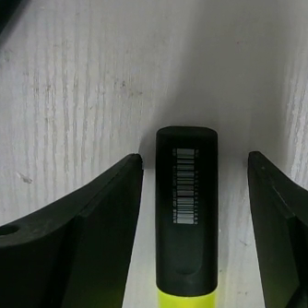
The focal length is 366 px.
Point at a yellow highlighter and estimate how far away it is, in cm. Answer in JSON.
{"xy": [185, 231], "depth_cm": 14.7}
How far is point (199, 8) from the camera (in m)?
0.13
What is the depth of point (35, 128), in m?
0.15
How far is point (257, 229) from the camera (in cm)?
11.8
